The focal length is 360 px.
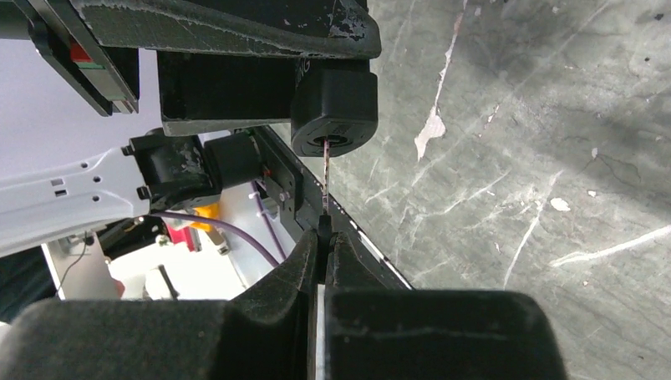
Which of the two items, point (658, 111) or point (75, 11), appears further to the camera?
point (658, 111)

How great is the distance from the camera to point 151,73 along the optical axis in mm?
624

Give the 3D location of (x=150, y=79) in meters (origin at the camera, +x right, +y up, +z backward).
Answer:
(-0.318, 0.190, -0.629)

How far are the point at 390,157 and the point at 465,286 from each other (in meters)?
0.10

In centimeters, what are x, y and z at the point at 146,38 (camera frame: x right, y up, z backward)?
(-4.9, 3.9, -9.4)

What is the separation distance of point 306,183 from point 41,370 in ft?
1.20

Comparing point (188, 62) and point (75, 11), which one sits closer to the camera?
point (75, 11)

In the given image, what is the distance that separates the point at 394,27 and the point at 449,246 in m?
0.14

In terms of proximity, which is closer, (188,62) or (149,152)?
(188,62)

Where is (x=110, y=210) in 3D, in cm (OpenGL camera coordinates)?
(-22.0, -2.0, -35.7)

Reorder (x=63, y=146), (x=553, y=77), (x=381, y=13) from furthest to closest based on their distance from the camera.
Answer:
(x=63, y=146) → (x=381, y=13) → (x=553, y=77)

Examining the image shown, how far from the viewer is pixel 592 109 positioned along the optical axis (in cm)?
13.9

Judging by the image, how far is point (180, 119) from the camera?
15.5cm

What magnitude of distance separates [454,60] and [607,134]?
0.08 m

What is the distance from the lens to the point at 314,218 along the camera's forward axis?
39.7cm

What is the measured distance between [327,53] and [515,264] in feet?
0.50

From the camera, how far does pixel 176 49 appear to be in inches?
3.98

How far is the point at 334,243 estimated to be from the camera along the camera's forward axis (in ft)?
0.40

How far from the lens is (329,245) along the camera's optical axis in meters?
0.12

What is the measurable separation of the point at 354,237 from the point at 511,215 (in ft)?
0.56

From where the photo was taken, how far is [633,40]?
12.2cm

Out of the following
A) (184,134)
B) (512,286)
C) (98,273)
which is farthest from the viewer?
(98,273)

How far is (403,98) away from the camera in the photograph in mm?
227
